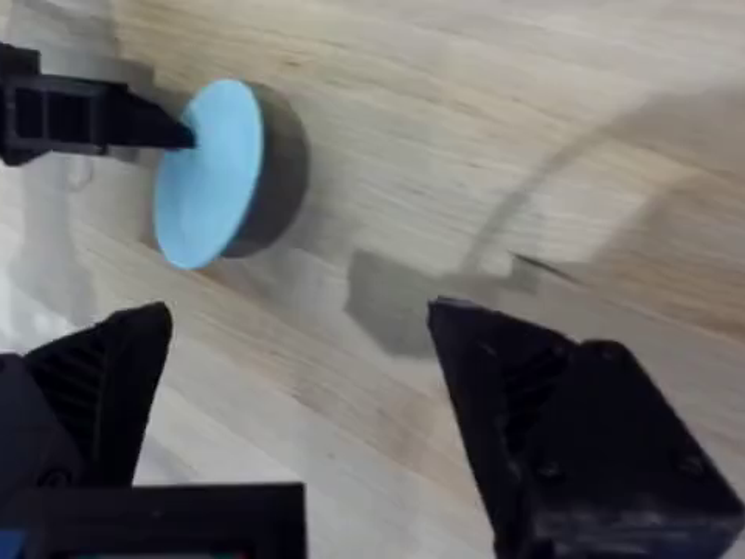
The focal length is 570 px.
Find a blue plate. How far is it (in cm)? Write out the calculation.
Location: (207, 173)
Opposite edges: (178, 265), (239, 83)
Size in pixels = sqrt((239 - 178)^2 + (265 - 83)^2) = 192 px
Actual size ≈ 11.3 cm
Depth = focal length * actual size / size in pixels = 570 * 11.3 / 192 = 33.5 cm
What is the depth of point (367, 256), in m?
0.322
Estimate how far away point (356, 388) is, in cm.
33.6
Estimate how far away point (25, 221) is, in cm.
47.0
